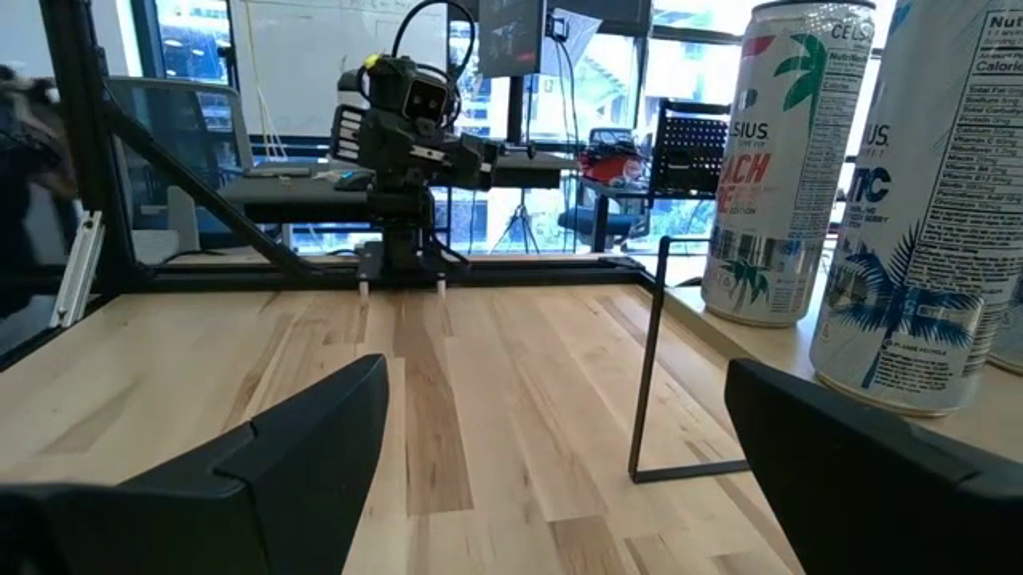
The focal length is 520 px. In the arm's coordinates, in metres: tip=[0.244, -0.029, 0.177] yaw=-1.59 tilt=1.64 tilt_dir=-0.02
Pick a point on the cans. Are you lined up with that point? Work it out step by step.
Cans: at (782, 158)
Going straight down, the gripper lands: below the picture
Error right in the picture ≈ 0.114 m
Error up in the picture ≈ 0.158 m
Picture right, in the arm's axes = (cos(yaw), sin(yaw)) = (cos(-1.59), sin(-1.59)) = (-0.019, -1.000)
Picture up, in the arm's axes = (-sin(yaw), cos(yaw)) = (1.000, -0.019)
Move = error right × picture right + error up × picture up = 0.114 × (-0.019, -1.000) + 0.158 × (1.000, -0.019) = (0.156, -0.117) m
New position = tip + move = (0.244, -0.029) + (0.156, -0.117) = (0.400, -0.146) m
Distance to move = √(0.156² + (-0.117)²) = 0.195 m
Lined up (within 0.02 m)? 0.195 ≥ 0.02, so no
